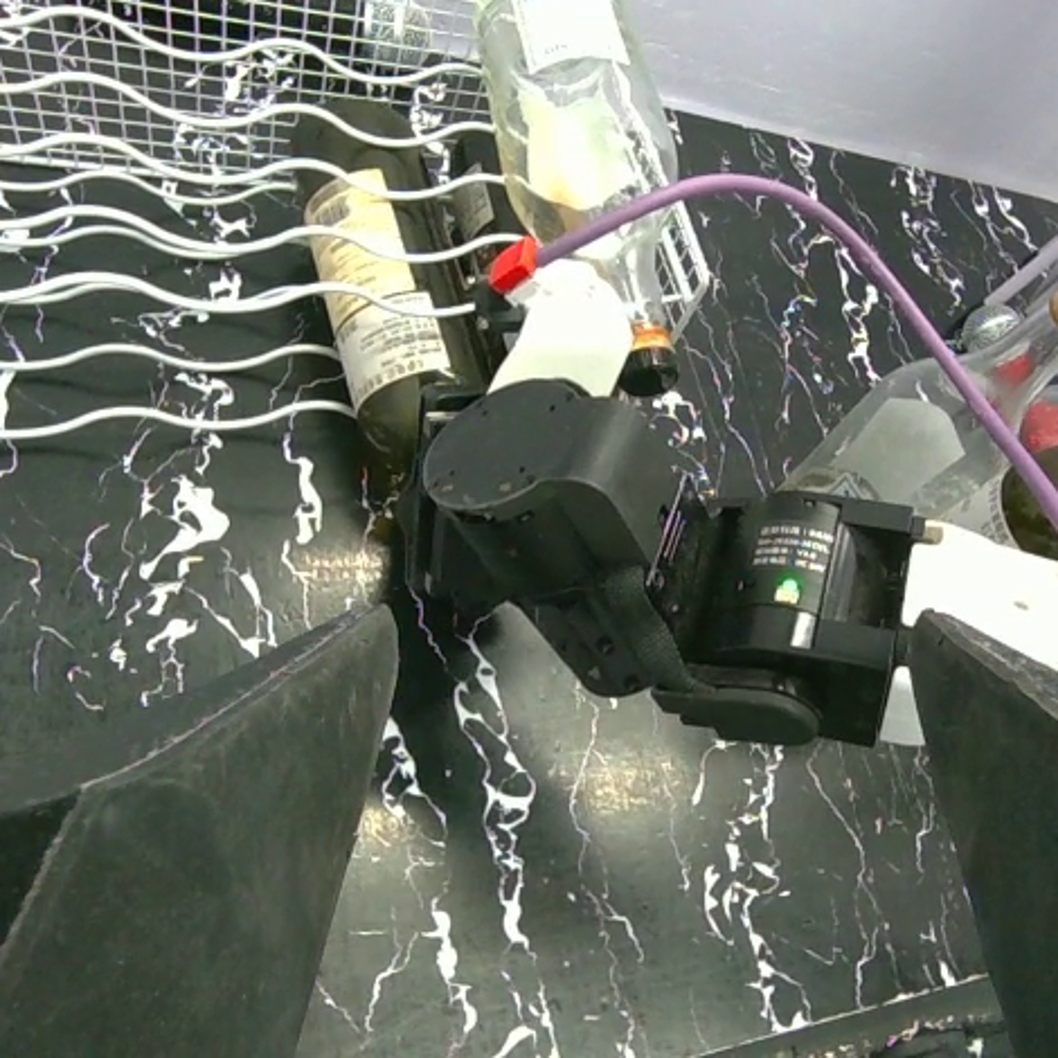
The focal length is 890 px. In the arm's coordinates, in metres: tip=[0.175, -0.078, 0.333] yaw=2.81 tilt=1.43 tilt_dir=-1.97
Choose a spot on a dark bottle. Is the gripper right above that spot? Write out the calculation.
Dark bottle: pixel (397, 354)
Going straight down, the gripper lands at: (373, 894)
Gap right in the image ~ -0.041 m (as if seen from straight overhead; perspective puts the point's pixel right of the landing spot)
Gap up in the image ~ 0.247 m
Image right, in the arm's axes = (cos(yaw), sin(yaw)) = (cos(2.81), sin(2.81)) = (-0.946, 0.326)
Image up, in the arm's axes = (-sin(yaw), cos(yaw)) = (-0.326, -0.946)
Move = gap right * image right + gap up * image up = -0.041 * (-0.946, 0.326) + 0.247 * (-0.326, -0.946) = (-0.042, -0.247) m
New position = tip + move = (0.175, -0.078) + (-0.042, -0.247) = (0.133, -0.325) m
Length of the move = sqrt((-0.042)**2 + (-0.247)**2) = 0.251 m
Lined up (within 0.02 m)? 0.251 >= 0.02, so no
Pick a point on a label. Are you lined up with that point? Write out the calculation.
Label: pixel (568, 21)
Going straight down, the gripper lands at: (373, 894)
Gap right in the image ~ 0.001 m
Gap up in the image ~ 0.381 m
Image right, in the arm's axes = (cos(yaw), sin(yaw)) = (cos(2.81), sin(2.81)) = (-0.946, 0.326)
Image up, in the arm's axes = (-sin(yaw), cos(yaw)) = (-0.326, -0.946)
Move = gap right * image right + gap up * image up = 0.001 * (-0.946, 0.326) + 0.381 * (-0.326, -0.946) = (-0.125, -0.360) m
New position = tip + move = (0.175, -0.078) + (-0.125, -0.360) = (0.050, -0.438) m
Length of the move = sqrt((-0.125)**2 + (-0.360)**2) = 0.381 m
Lined up (within 0.02 m)? 0.381 >= 0.02, so no
